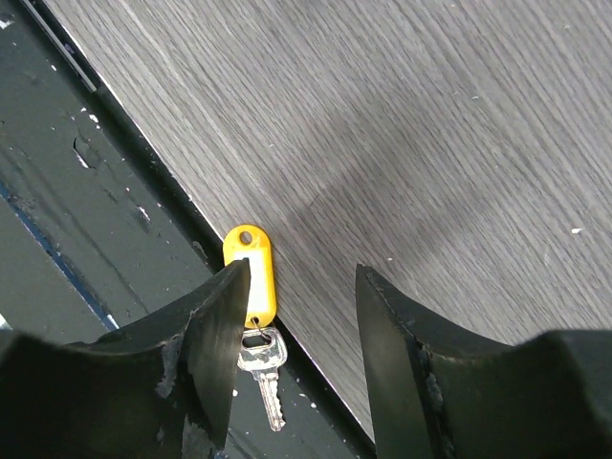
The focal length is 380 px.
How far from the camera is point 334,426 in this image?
0.588ft

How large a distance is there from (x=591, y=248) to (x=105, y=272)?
21.8 centimetres

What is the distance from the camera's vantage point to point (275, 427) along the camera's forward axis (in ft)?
0.597

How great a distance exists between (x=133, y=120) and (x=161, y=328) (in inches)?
4.74

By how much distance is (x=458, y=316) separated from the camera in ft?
0.542

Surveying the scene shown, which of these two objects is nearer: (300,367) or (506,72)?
(506,72)

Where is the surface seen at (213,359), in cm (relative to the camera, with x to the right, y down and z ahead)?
(-2.5, 3.4, 9.9)

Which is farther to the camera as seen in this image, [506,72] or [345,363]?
[345,363]

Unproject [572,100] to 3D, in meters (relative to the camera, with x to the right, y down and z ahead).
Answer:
(0.106, -0.051, 0.148)

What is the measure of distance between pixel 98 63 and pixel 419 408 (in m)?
0.184

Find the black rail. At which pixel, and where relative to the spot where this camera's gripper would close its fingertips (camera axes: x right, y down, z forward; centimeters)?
[86,221], offset (-10.2, -2.2, 2.7)

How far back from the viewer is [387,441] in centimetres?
9.4

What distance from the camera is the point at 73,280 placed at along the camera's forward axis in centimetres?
18.1

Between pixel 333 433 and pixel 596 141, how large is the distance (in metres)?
0.172

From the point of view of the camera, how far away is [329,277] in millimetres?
169

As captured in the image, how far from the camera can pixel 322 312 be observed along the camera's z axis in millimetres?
171

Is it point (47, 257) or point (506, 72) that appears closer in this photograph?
point (506, 72)

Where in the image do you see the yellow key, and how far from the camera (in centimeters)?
(254, 270), 16.9 centimeters

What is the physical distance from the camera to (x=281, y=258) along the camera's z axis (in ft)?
0.557
